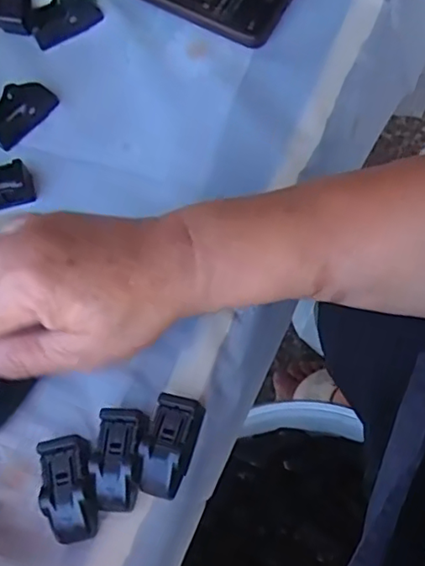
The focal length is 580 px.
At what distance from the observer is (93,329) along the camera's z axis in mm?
268

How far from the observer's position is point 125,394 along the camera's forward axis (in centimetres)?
31.3

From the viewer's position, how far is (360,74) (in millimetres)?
409

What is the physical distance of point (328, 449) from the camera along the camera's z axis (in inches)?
21.29

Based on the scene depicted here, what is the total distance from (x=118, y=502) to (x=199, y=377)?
0.247 ft

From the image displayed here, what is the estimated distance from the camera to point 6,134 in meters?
0.391

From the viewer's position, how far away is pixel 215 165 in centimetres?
36.8

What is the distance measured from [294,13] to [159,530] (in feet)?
1.166

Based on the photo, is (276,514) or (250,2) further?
(276,514)

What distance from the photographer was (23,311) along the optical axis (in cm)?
26.5

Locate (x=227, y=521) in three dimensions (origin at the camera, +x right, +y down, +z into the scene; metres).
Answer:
(0.013, 0.215, 0.505)

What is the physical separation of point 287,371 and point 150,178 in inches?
18.66

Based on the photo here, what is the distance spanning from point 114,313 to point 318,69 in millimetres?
235

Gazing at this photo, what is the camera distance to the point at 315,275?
0.289 m

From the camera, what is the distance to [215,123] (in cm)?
37.8

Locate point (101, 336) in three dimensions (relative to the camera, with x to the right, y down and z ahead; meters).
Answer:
(-0.050, 0.025, 0.270)

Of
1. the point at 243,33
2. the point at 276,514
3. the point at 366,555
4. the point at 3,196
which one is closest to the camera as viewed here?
the point at 366,555

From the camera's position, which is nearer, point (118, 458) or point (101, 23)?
point (118, 458)

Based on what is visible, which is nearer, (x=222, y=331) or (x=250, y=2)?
(x=222, y=331)

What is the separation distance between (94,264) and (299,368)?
551mm

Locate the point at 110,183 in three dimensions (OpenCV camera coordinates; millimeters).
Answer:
(-63, -61, 379)

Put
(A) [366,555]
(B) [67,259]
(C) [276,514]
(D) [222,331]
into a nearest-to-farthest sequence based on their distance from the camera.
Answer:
(A) [366,555], (B) [67,259], (D) [222,331], (C) [276,514]

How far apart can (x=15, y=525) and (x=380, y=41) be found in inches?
15.38
